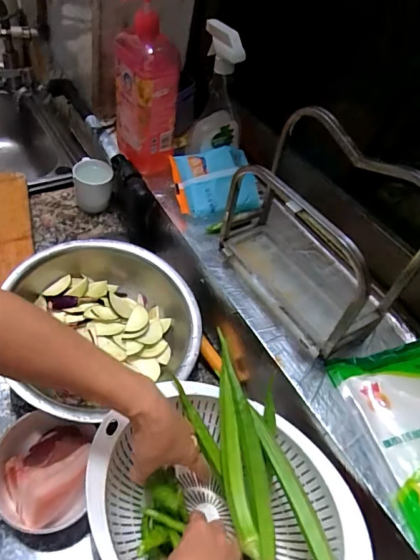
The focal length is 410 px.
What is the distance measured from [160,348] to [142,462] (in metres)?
0.221

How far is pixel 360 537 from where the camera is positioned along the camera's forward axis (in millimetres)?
446

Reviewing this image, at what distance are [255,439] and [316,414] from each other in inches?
2.98

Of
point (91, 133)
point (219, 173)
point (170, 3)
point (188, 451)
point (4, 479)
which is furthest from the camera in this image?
point (91, 133)

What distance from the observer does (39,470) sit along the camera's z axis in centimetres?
44.6

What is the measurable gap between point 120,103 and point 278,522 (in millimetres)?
629

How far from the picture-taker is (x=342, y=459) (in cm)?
47.8

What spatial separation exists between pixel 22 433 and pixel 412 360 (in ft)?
1.525

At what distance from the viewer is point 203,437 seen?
0.501 metres

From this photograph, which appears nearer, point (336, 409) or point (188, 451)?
point (188, 451)

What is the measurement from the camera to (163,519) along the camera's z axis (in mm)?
436

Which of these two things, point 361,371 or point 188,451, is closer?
point 188,451

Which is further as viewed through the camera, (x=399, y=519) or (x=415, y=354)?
(x=415, y=354)

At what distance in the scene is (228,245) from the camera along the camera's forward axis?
1.971ft

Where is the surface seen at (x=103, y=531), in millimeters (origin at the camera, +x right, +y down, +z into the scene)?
(-106, 242, 410)

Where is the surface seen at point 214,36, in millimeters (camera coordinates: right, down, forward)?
(6, -338, 552)

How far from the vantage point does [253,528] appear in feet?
1.449

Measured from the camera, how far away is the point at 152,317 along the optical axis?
645 millimetres

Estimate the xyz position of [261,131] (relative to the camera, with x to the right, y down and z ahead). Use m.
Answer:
(0.080, -0.242, 0.666)

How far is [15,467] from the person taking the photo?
17.68 inches

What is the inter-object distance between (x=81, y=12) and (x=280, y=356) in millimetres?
1163

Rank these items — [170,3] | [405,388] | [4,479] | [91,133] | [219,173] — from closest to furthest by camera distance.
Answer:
[4,479]
[405,388]
[219,173]
[170,3]
[91,133]

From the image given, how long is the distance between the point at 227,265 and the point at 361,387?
0.741 ft
